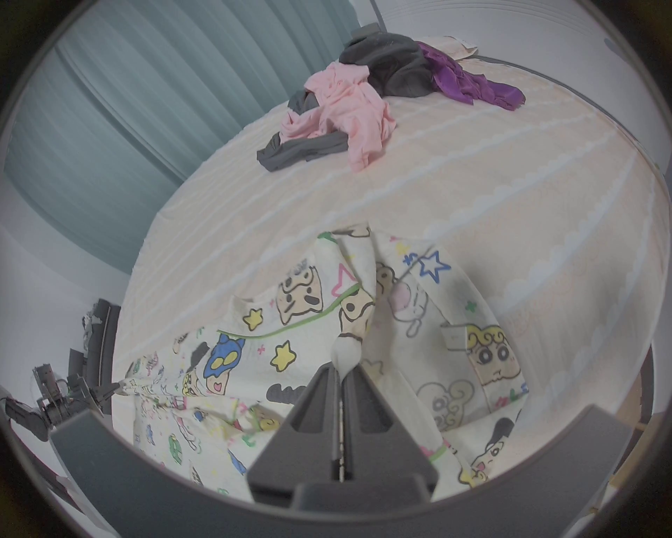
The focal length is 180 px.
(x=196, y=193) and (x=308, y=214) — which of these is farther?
(x=196, y=193)

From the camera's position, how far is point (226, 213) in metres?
0.322

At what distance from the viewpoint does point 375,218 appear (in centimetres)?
17.4

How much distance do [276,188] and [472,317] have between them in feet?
1.011

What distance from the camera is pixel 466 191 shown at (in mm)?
146

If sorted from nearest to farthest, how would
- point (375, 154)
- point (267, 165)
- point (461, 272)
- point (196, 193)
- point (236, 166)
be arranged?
point (461, 272) → point (375, 154) → point (267, 165) → point (236, 166) → point (196, 193)

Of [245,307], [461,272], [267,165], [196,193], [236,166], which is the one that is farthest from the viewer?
[196,193]

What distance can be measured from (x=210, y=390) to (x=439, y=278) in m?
0.228

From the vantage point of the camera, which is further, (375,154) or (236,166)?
(236,166)

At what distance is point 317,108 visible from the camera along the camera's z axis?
0.240 meters

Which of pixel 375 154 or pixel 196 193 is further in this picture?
pixel 196 193

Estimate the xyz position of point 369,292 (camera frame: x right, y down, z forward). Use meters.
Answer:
(0.022, 0.014, 0.113)

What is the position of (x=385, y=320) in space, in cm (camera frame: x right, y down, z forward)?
(3.7, 3.8, 13.1)

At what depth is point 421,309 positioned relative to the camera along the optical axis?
12.3 cm

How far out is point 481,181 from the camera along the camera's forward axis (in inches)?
5.63

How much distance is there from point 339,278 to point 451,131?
269 millimetres

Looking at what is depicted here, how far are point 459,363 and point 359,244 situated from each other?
0.107 meters

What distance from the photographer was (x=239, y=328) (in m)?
0.164

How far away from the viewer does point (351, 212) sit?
0.619 feet

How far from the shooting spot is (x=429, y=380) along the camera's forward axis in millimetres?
101

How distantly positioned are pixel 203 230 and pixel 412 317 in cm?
42.4

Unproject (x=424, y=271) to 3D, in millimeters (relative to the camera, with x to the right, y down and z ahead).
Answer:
(70, 1, 134)

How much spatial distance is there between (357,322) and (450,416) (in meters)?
0.090
